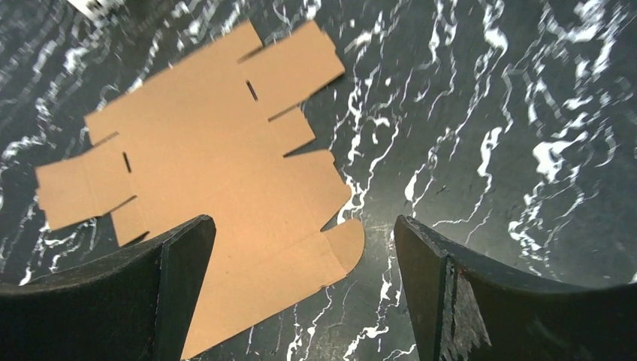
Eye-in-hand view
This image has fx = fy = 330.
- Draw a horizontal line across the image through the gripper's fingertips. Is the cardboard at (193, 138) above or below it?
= above
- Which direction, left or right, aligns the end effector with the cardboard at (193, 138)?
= left
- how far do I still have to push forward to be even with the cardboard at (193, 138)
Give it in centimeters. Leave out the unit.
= 20.7
